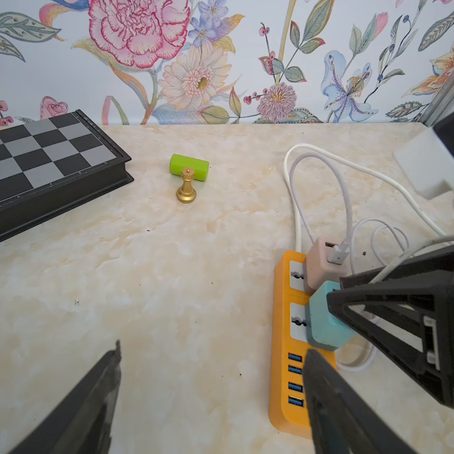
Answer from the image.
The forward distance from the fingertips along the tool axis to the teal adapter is 8.3 centimetres.
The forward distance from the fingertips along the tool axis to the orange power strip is 5.5 centimetres.
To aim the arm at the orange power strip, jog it 5.9 centimetres to the right and 11.8 centimetres down.
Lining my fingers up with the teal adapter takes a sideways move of 9.4 centimetres to the right.
